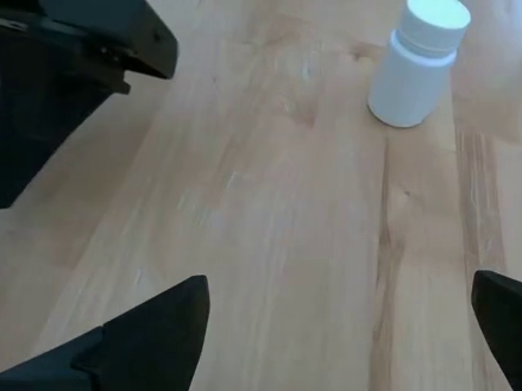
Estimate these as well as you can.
jaw tip to the bottle seen at (409, 82) distance: 0.159 meters
